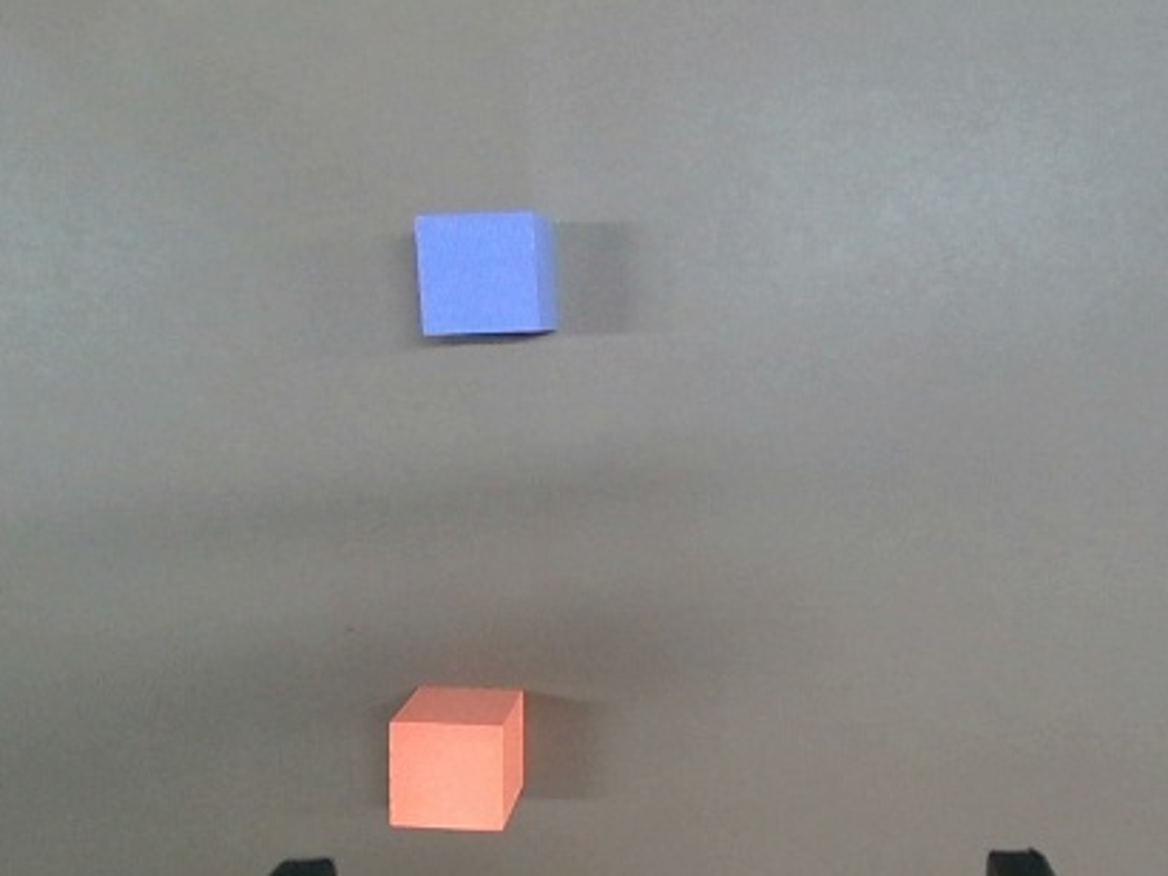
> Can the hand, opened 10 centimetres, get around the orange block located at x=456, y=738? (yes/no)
Yes
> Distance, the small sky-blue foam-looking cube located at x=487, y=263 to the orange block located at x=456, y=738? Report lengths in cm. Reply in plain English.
Measured in 3D, the distance from the small sky-blue foam-looking cube located at x=487, y=263 to the orange block located at x=456, y=738 is 25.1 centimetres.
